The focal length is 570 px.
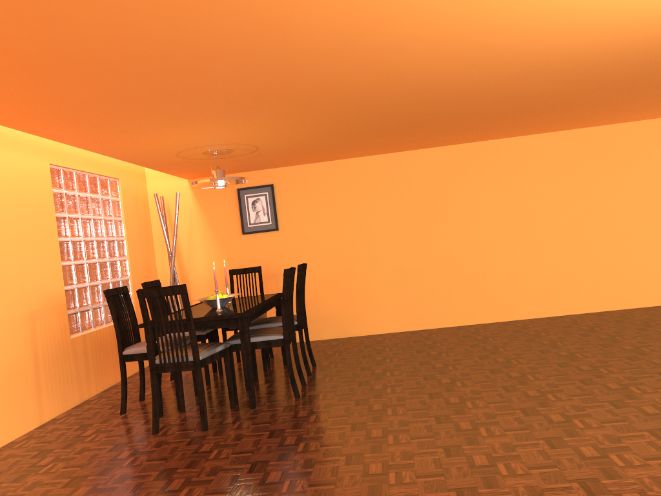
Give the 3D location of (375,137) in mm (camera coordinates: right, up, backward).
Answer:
(356, 872, -4536)

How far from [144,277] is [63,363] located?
5.09ft

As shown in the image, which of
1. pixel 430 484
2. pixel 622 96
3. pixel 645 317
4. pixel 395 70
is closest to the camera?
pixel 430 484

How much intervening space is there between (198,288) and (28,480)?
122 inches

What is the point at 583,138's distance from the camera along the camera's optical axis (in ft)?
17.4

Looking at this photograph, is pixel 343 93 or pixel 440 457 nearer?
pixel 440 457

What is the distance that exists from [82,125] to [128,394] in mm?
2047

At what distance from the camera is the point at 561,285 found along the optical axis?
211 inches

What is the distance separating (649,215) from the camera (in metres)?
5.27

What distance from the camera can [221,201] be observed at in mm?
5639

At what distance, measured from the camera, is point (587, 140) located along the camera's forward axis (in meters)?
5.31

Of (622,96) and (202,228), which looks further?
(202,228)

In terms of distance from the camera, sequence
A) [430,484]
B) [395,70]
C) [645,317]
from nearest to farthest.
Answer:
[430,484], [395,70], [645,317]

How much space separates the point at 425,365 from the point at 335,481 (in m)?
1.89

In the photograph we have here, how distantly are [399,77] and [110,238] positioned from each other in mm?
3072

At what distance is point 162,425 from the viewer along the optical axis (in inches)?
130

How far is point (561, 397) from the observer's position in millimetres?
2951

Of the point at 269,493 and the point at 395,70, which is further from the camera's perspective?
the point at 395,70

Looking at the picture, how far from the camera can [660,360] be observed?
11.3 feet

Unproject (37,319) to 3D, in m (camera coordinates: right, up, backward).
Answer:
(-1.89, -0.46, -3.70)

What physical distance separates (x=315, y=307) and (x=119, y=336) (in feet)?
7.44

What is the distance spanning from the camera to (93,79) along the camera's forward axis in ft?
7.74

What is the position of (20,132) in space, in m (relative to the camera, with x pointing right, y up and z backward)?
(-2.03, 0.76, -3.75)
